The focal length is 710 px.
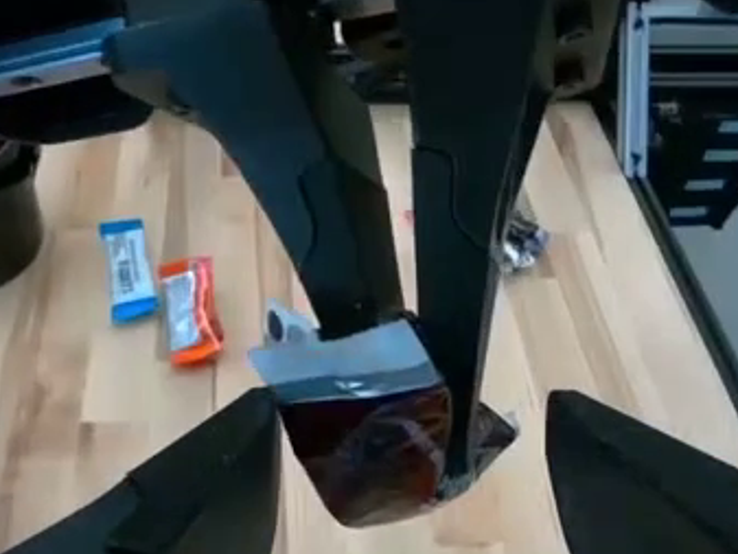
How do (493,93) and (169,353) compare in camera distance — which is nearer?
(493,93)

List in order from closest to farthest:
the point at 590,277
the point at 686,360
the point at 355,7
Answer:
the point at 355,7
the point at 686,360
the point at 590,277

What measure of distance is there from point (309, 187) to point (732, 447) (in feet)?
1.536

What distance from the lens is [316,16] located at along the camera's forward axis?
12.6 cm

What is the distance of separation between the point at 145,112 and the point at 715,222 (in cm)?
84.0

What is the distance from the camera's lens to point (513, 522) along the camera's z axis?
43.6cm

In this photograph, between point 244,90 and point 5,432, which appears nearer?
point 244,90

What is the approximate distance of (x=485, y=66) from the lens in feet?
0.329

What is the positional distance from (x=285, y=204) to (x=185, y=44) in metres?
0.028

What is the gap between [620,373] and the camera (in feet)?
1.682

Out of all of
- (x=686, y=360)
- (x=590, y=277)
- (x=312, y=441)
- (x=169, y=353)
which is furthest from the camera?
(x=590, y=277)

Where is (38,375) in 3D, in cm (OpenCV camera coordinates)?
(-22.5, 6.7, 47.3)

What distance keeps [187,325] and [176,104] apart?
39.5 cm

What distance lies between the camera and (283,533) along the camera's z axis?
42.0cm

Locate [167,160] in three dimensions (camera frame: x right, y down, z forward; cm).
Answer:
(-17.6, -10.1, 61.5)

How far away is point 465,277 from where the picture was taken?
108 mm

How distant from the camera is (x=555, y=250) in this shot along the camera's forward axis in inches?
22.96

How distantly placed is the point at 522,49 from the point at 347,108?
3.8cm

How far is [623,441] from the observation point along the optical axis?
0.086 m

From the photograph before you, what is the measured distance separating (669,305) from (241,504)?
0.539m

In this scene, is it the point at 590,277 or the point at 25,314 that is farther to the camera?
the point at 590,277

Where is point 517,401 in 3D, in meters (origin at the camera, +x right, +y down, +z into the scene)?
(0.103, 0.087, 0.491)

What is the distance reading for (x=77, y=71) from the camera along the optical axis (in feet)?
0.446
